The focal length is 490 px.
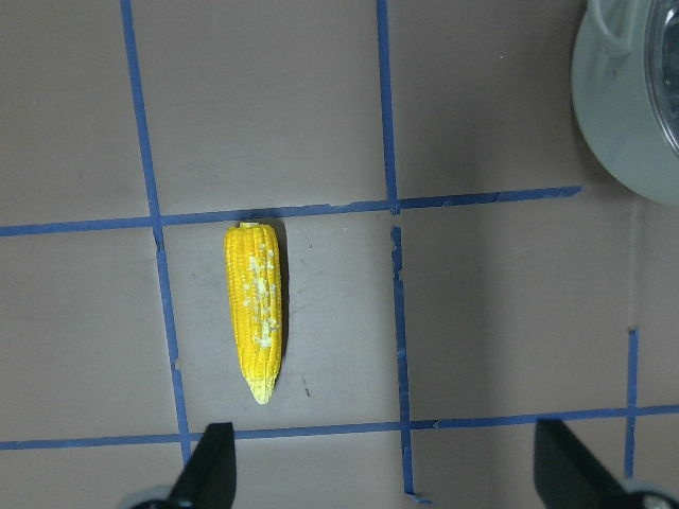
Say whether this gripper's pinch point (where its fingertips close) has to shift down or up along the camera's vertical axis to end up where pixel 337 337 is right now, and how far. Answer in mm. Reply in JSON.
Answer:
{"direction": "down", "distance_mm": 29}

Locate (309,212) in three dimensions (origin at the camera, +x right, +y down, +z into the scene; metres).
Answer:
(-0.035, -0.041, 0.487)

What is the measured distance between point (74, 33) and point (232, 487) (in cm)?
47.3

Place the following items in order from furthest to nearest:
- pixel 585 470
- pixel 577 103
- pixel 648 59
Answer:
1. pixel 577 103
2. pixel 648 59
3. pixel 585 470

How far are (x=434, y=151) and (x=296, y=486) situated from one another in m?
0.388

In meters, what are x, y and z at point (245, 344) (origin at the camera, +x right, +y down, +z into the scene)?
(-0.097, 0.089, 0.481)

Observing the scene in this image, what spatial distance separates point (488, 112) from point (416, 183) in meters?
0.095

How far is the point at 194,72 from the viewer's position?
46.4 cm

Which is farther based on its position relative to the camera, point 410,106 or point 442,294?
point 442,294

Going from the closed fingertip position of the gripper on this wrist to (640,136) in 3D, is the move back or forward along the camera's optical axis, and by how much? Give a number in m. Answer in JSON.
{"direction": "forward", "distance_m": 0.217}

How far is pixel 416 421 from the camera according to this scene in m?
0.524

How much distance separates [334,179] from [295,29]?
5.64 inches

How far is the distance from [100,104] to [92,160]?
0.054 metres

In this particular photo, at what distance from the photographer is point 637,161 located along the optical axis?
397mm

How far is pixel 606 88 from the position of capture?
1.275 ft

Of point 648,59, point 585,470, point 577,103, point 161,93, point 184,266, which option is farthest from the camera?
point 184,266

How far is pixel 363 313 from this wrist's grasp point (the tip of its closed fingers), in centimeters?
34.4

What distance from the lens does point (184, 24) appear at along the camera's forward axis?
1.498 feet

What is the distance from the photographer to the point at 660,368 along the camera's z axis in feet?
1.672

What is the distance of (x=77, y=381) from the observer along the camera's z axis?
521mm

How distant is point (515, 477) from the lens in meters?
0.534

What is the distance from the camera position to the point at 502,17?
452 mm

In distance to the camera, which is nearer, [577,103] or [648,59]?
[648,59]

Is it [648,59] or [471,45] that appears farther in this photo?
[471,45]

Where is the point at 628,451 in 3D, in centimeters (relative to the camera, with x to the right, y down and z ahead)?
(30.7, 21.3, 52.7)

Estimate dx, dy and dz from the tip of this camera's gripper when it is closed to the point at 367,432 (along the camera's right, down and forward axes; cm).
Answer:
(1.3, 13.4, 36.7)

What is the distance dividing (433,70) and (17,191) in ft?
1.390
